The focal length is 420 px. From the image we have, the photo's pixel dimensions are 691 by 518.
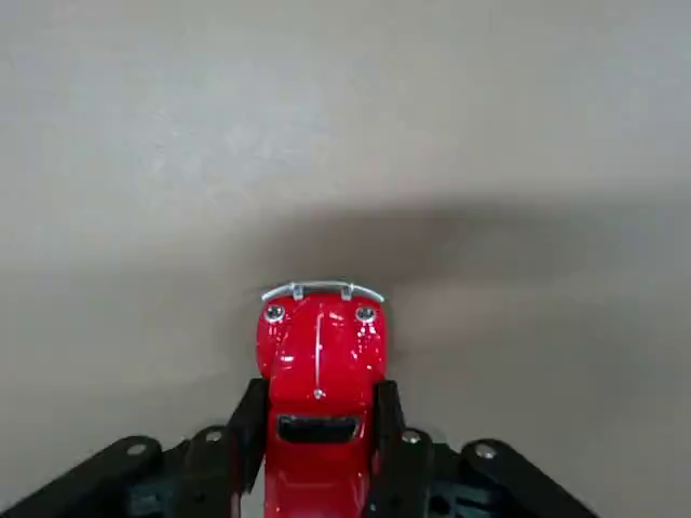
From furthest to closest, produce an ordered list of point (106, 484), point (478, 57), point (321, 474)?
1. point (478, 57)
2. point (321, 474)
3. point (106, 484)

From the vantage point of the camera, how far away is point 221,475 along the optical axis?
0.086 metres

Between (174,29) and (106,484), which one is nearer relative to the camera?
(106,484)

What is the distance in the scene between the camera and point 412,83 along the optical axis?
153 mm

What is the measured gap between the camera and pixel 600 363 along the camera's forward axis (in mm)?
169

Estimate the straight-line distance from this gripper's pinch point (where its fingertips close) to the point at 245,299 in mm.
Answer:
51

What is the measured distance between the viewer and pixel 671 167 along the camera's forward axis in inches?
6.08

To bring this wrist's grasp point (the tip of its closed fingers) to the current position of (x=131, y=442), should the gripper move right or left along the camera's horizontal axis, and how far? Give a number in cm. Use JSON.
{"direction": "left", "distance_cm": 4.5}

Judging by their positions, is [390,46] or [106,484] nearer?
[106,484]

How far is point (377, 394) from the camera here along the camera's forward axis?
13.4 cm

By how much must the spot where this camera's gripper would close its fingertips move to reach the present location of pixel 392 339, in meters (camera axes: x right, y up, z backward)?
(0.027, 0.020, -0.014)

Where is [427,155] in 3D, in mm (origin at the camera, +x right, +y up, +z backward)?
(30, 41, -157)

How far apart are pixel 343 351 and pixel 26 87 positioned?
6.14 inches

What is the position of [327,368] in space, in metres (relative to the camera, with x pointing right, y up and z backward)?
(-0.006, -0.033, -0.133)

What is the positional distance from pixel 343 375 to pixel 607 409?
4.67 inches

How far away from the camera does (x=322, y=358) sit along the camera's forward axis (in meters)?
0.134

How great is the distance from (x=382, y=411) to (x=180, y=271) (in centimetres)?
9.9

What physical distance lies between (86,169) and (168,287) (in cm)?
5.6

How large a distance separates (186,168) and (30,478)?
16.0 centimetres

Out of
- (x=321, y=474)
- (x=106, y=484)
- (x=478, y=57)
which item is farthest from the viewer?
(x=478, y=57)

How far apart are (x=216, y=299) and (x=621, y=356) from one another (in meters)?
0.166

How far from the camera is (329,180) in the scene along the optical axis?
160mm

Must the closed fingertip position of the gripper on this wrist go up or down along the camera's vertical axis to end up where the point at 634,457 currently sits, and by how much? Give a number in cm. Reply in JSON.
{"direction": "down", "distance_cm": 3.1}

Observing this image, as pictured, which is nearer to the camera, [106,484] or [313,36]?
[106,484]

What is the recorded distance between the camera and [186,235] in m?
0.166

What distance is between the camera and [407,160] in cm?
15.8

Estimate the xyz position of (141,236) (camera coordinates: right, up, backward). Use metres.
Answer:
(-0.082, 0.011, -0.167)
